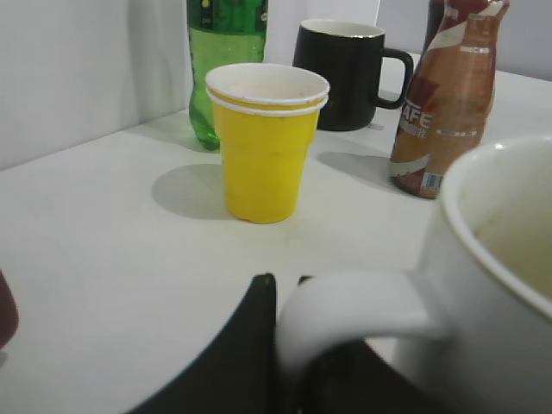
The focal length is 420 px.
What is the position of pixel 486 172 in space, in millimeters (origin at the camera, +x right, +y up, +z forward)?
(48, 5, 97)

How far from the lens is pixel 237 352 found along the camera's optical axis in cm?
7.9

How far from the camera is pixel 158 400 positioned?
0.208 ft

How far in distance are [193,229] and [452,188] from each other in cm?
19.4

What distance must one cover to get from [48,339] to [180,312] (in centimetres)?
5.5

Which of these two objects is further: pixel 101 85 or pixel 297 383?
pixel 101 85

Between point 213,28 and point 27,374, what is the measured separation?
233 millimetres

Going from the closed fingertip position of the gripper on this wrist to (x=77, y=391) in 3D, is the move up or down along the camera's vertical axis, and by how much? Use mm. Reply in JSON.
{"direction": "down", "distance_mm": 40}

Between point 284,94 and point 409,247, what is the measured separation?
12.4 cm

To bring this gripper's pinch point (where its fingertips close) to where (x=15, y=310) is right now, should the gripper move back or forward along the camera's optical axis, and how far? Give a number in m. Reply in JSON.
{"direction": "forward", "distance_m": 0.038}

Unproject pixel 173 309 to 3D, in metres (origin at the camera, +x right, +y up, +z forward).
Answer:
(-0.048, -0.055, 0.201)

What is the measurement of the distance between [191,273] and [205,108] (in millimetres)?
149

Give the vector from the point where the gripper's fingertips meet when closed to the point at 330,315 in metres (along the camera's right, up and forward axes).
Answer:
(0.007, 0.014, -0.045)

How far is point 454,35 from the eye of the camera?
264mm

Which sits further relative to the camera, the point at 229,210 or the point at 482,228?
the point at 229,210

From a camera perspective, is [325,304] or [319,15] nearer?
[325,304]

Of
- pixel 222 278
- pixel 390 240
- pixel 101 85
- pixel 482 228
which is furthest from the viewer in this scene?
pixel 101 85

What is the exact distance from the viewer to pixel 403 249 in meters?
0.254

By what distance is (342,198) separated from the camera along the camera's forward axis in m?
0.300

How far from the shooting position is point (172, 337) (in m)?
0.187

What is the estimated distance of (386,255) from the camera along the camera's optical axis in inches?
9.78

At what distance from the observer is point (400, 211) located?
29.1 centimetres

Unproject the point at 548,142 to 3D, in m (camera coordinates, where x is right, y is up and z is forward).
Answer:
(0.064, 0.012, 0.100)

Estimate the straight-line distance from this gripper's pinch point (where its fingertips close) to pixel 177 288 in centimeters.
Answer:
10.7

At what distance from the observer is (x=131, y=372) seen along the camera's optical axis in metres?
0.172

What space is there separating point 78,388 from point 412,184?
240mm

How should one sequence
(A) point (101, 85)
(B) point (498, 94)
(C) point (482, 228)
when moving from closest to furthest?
(C) point (482, 228) → (A) point (101, 85) → (B) point (498, 94)
